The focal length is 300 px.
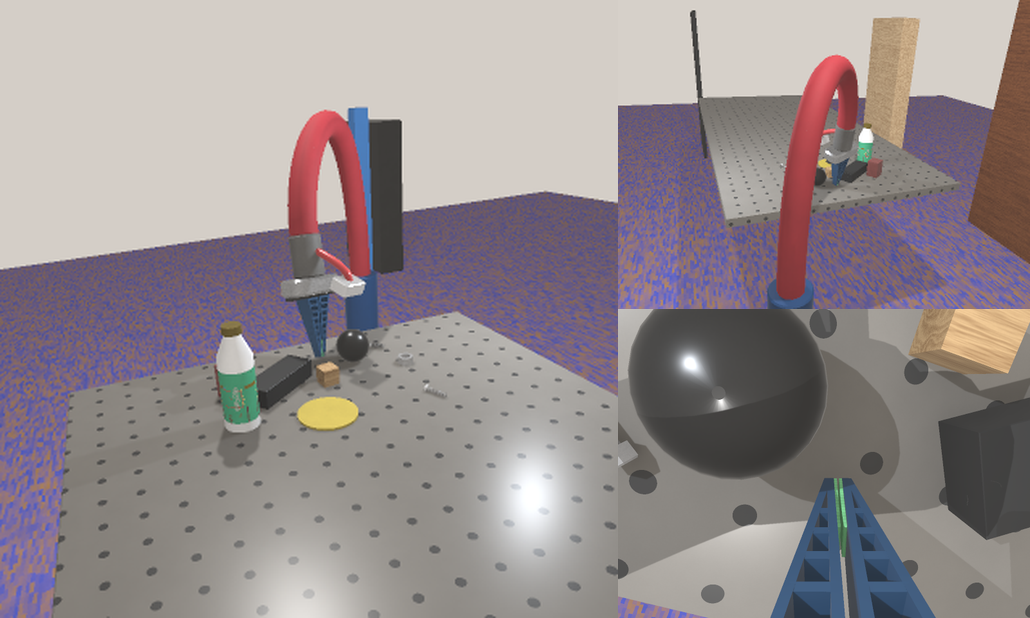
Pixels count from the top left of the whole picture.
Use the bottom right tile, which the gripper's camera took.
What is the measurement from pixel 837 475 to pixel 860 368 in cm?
5.1

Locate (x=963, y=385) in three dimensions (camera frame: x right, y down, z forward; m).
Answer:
(0.067, -0.037, 0.144)

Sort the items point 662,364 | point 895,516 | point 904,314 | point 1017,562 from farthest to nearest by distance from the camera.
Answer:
point 1017,562
point 895,516
point 904,314
point 662,364

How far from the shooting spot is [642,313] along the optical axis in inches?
4.64

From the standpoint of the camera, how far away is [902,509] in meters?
0.158

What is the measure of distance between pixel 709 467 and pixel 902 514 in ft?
0.353

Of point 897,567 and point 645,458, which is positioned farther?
point 645,458

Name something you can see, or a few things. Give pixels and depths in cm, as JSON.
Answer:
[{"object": "cube", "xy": [970, 338], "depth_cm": 10.9}, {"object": "ball", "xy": [728, 387], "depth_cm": 7.2}]

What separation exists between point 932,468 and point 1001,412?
40 mm

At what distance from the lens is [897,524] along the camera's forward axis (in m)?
0.160

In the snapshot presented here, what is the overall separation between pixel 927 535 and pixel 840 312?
0.122 m

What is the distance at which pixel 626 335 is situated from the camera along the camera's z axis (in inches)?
4.69

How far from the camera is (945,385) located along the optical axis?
0.143 metres

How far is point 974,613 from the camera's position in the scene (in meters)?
0.185

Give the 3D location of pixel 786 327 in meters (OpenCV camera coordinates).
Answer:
(-0.010, -0.037, 0.080)

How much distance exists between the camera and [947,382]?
143 mm

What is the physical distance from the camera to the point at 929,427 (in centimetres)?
14.8
